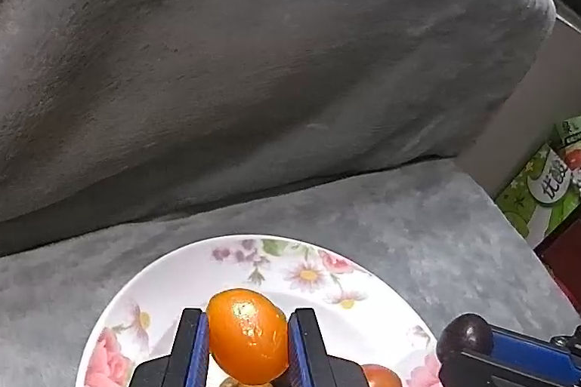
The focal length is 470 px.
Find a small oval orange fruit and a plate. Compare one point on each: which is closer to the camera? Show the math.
Small oval orange fruit: pixel (247, 330), depth ~ 12.2 cm
Plate: pixel (369, 323), depth ~ 22.9 cm
Depths: 12.2 < 22.9
Answer: small oval orange fruit
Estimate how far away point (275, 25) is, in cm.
19.2
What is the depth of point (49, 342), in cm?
18.5
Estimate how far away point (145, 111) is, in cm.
18.4
